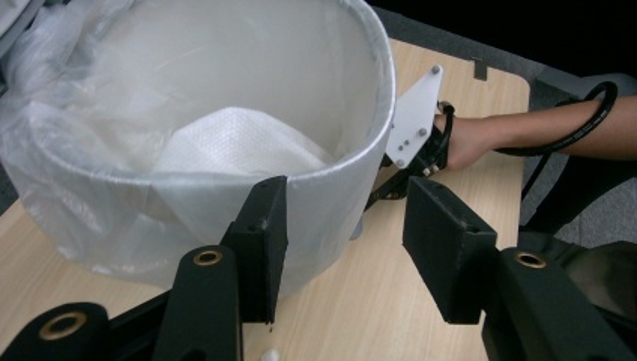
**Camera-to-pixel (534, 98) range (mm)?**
Pixel (534, 98) sits about 1450 mm away.

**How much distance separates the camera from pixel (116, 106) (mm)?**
217 mm from the camera.

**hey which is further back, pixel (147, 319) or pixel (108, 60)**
Pixel (108, 60) is the more distant one.

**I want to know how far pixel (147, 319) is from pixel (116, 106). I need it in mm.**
Roughly 200 mm.

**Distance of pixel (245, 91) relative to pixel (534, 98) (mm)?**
It's about 1569 mm.

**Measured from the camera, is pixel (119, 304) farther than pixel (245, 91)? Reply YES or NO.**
YES

